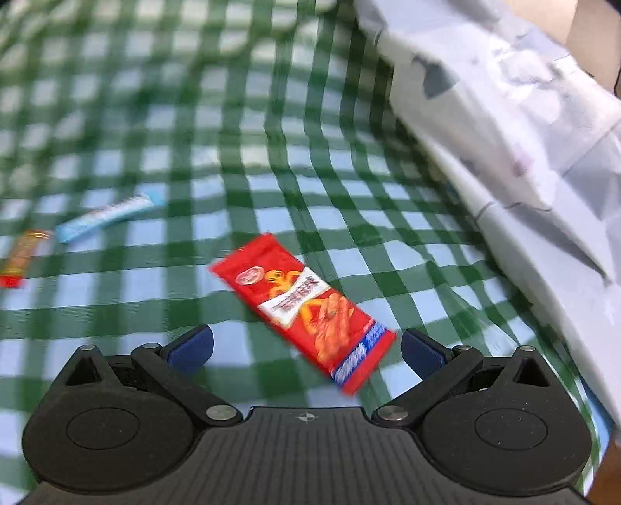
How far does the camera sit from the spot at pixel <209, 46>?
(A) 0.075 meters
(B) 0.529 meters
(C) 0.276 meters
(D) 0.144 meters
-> (C)
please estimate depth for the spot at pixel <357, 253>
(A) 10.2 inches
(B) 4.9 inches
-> (A)
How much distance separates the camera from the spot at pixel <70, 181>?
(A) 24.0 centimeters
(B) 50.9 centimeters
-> (A)
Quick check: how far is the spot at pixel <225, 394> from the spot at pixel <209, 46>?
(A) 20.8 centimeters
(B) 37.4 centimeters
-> (B)
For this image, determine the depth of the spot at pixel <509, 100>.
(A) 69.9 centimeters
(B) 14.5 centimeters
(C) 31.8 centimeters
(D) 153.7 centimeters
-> (C)
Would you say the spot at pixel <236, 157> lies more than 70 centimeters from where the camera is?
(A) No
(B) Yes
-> (A)
